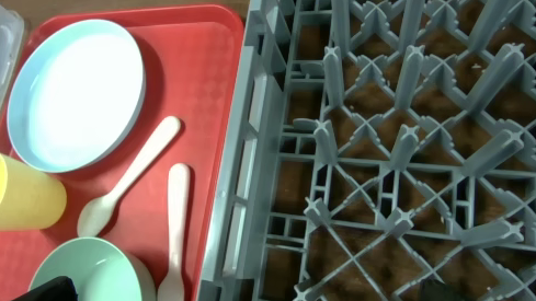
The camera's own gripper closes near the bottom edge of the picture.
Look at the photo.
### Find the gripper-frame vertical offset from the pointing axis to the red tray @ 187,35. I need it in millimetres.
Move 39mm up.

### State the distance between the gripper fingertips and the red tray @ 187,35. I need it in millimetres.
Approximately 352mm.

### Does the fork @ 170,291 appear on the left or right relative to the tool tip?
My answer: left.

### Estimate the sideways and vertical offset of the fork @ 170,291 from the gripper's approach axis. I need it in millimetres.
It's 68mm left and 160mm down.

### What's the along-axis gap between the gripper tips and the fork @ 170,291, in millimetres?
It's 166mm.

